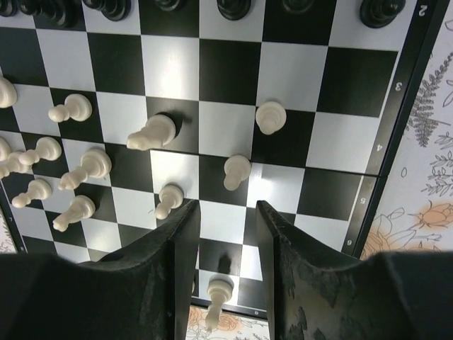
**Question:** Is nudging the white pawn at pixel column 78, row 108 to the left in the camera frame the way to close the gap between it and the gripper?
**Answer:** no

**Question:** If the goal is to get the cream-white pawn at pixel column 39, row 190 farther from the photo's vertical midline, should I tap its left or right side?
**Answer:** right

